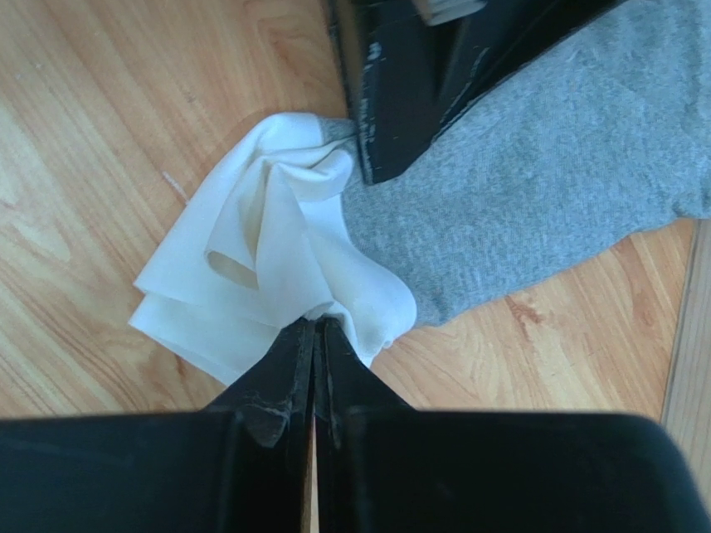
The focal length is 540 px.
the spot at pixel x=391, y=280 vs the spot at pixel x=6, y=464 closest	The spot at pixel x=6, y=464
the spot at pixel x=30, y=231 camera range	13.8 centimetres
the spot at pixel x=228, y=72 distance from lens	16.1 centimetres
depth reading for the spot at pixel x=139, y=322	15.0 centimetres
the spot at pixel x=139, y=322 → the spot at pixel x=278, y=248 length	4.6 centimetres
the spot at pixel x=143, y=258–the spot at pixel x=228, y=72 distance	6.2 centimetres
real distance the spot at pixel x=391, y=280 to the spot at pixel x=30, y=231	10.3 centimetres
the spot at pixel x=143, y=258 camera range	15.2 centimetres
